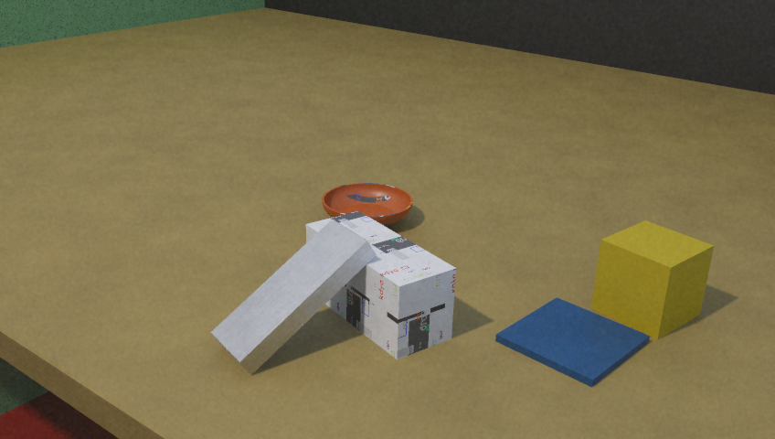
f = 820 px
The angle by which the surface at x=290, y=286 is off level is 32 degrees.
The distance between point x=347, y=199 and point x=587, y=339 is 12.4 inches.
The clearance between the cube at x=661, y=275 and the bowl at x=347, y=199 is 8.0 inches.
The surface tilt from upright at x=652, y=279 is 0 degrees.
